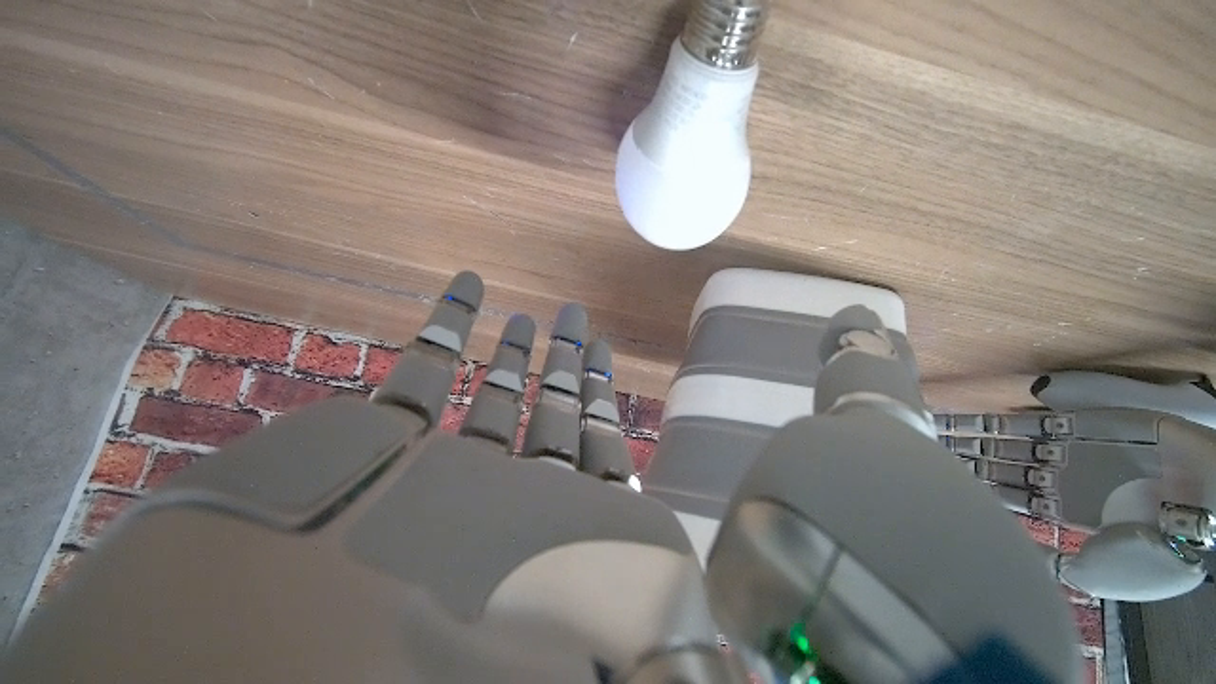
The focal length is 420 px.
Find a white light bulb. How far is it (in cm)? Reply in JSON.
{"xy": [690, 145], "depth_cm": 15.8}
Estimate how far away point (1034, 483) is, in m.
0.363
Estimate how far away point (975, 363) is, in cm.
38.8
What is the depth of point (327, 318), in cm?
65.1
